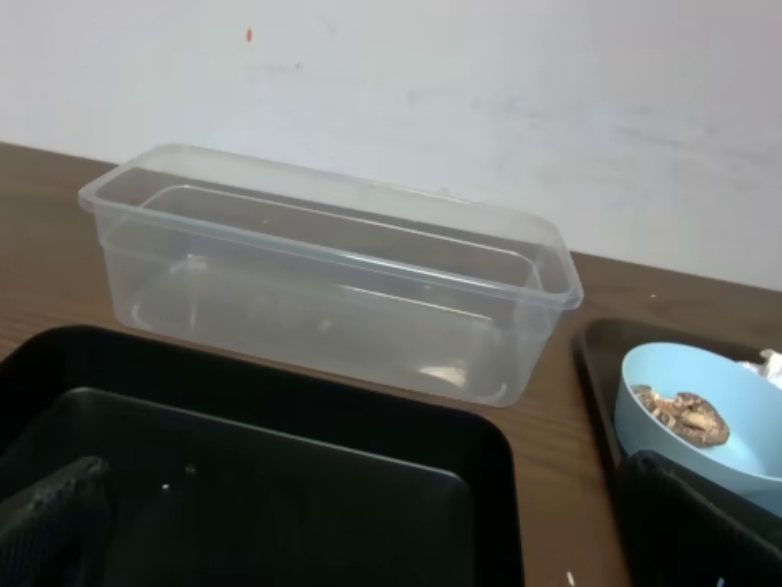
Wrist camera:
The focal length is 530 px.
[request] Measure the gap from the fingertips to the small light-blue bowl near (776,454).
a. 221 millimeters b. 138 millimeters c. 352 millimeters
[reply] c
